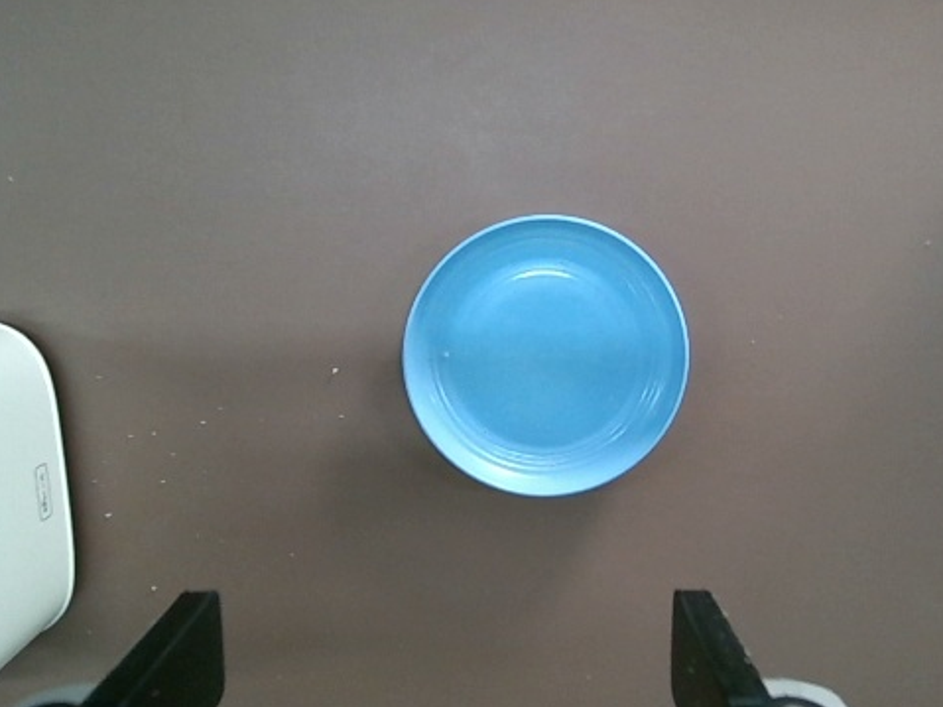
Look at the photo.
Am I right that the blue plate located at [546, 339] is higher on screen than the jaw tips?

Yes.

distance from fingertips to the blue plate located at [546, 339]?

I'd put it at 38.7 cm.

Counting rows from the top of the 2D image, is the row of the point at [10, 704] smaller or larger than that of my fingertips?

The row number is larger for the point at [10, 704].

